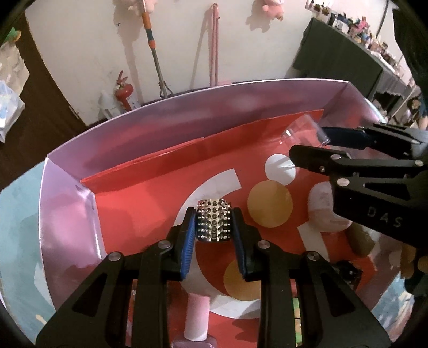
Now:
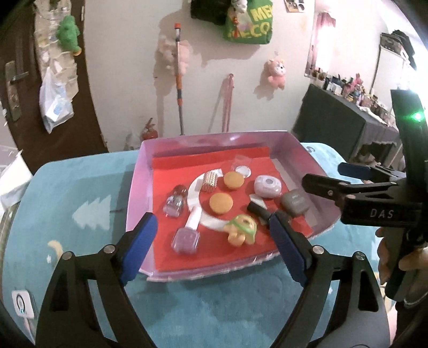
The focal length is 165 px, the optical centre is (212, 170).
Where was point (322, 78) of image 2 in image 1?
[327, 13]
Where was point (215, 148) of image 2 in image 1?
[214, 124]
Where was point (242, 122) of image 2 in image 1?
[235, 58]
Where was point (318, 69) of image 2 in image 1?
[321, 4]
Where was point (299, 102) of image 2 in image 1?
[300, 35]
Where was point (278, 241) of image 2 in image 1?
on the gripper
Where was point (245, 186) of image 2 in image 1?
[290, 206]
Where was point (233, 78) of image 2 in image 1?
[218, 8]
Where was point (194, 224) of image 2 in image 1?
[201, 333]
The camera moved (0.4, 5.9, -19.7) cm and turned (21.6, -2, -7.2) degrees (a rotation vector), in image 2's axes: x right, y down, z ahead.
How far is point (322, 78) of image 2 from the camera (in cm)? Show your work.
In image 1: (327, 13)
Lens distortion: too large to triangulate
Depth by eye ≈ 106.8 cm
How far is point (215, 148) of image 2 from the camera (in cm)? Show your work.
In image 1: (214, 124)
Lens distortion: small
Corrected for the turn = (214, 124) rotated by (-21.6, 2, 7.2) degrees = (221, 188)
Disparity in y = 188 - 148 = 40 px
Pixels from centre = 188 - 170 = 18 px
Depth = (focal length * move down - pixels from centre * move ahead) / disparity = (165 * 5.9 - 18 * (-19.7)) / 40 = (973.5 - (-354.6)) / 40 = 1328.1 / 40 = 33.2 cm
